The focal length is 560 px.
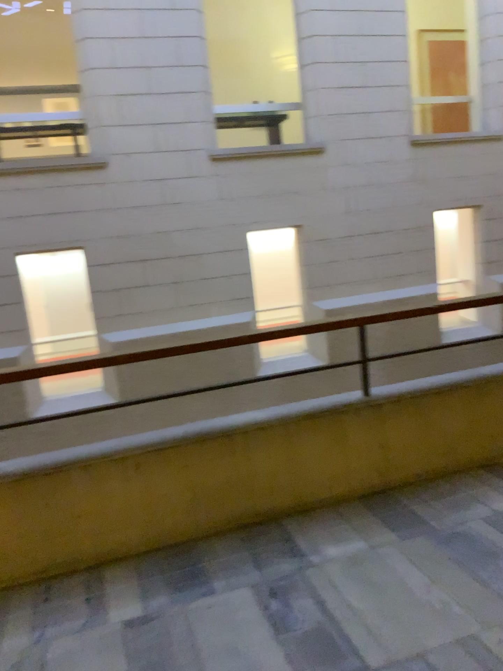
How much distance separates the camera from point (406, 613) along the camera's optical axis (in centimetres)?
198

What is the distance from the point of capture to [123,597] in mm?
2254

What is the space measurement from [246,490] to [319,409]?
1.79 ft

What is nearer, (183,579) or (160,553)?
(183,579)

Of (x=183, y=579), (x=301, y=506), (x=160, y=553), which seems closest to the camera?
(x=183, y=579)

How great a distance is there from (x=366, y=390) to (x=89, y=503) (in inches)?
59.5

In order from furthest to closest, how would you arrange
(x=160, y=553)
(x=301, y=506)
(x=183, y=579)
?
(x=301, y=506)
(x=160, y=553)
(x=183, y=579)

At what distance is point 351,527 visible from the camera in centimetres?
258

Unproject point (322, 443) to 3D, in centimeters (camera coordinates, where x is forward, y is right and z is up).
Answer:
(286, 37, -59)

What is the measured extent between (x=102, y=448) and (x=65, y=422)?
245mm

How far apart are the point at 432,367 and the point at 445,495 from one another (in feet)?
2.39

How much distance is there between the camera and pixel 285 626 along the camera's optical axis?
1984mm

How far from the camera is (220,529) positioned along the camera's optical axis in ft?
8.82

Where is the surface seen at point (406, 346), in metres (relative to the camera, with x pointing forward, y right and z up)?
(3.09, 0.86, -0.10)

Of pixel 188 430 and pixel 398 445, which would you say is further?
pixel 398 445

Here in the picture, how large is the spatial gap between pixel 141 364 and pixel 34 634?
1155mm

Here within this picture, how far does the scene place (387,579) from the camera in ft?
7.13

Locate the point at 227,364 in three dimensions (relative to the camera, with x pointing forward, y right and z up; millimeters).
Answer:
(2771, -111, -179)

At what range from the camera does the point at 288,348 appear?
287cm

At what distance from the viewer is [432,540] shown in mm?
2393

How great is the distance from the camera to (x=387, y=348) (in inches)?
120

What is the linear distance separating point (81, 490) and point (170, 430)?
47cm
